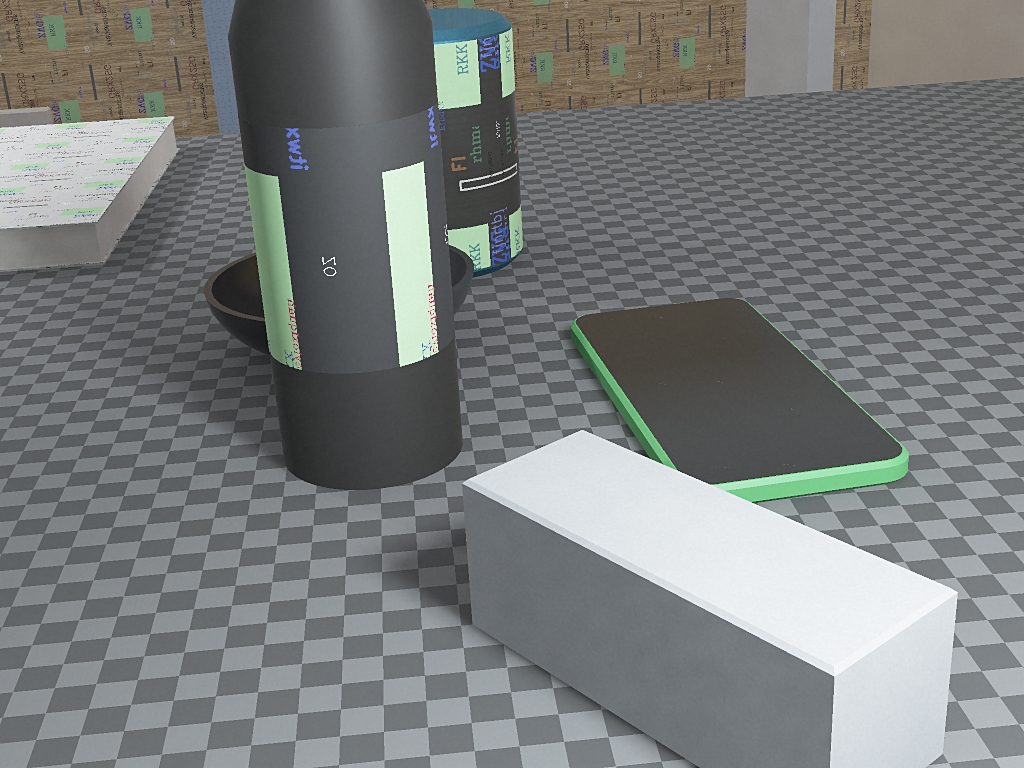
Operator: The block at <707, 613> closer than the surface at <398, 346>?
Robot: Yes
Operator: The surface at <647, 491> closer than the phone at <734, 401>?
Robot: Yes
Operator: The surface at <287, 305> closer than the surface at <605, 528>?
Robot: No
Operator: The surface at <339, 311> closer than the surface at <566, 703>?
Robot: No
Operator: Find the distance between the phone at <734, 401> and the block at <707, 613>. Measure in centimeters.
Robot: 18.3
